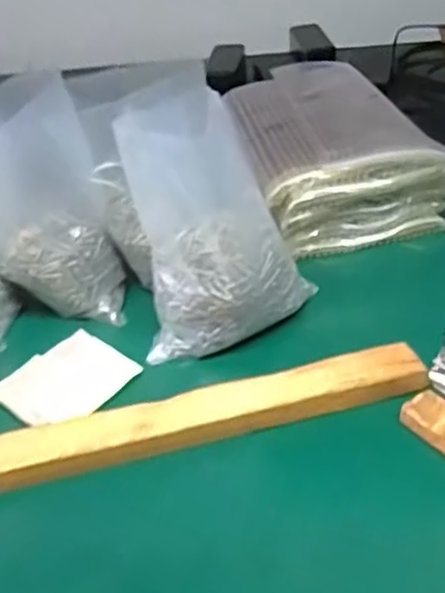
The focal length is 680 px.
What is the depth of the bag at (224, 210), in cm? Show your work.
Opposite edges: (161, 101), (238, 341)
True size: about 23.1 cm
Size in the image = sqrt((238 - 161)^2 + (341 - 101)^2) = 252 px
Distance = focal length * true size / size in the image = 680 * 23.1 / 252 = 62.3 cm
